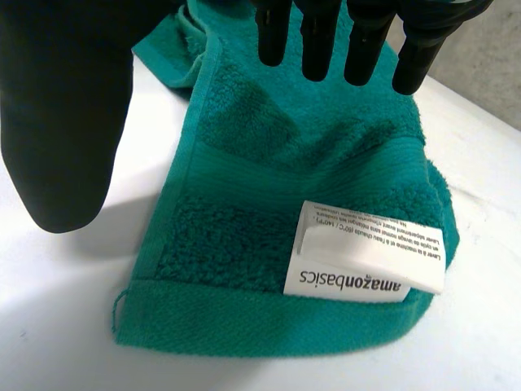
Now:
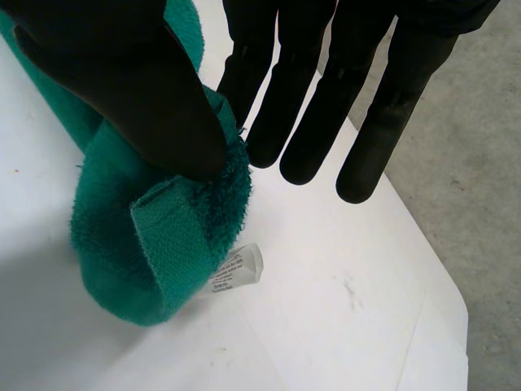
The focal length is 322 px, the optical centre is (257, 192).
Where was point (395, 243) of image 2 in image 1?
out of view
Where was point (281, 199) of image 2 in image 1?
[520, 195]
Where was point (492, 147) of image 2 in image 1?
out of view
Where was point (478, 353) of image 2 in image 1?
out of view
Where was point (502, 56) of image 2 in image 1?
out of view
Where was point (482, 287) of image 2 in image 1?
out of view
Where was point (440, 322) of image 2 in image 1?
out of view
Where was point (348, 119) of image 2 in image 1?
[487, 112]
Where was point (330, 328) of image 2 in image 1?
out of view
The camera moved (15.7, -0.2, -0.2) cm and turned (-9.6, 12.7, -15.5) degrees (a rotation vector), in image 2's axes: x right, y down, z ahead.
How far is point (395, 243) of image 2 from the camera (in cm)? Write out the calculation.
Match in image 1: out of view, so can't triangulate
Estimated depth ≈ 54.0 cm
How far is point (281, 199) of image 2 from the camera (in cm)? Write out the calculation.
Match in image 1: (520, 195)
Lens distortion: small
Corrected for the turn = (520, 195) rotated by (9.6, -12.7, 15.5) degrees = (416, 197)
Parallax in x = 416 − 281 = 135 px
Pixels from centre = 416 − 257 = 159 px
Depth = (focal length × move right − pixels from centre × move ahead) / parallax = (322 × 15.7 − 159 × (-0.2)) / 135 = (5055.4 − (-31.8)) / 135 = 5087.2 / 135 = 37.7 cm
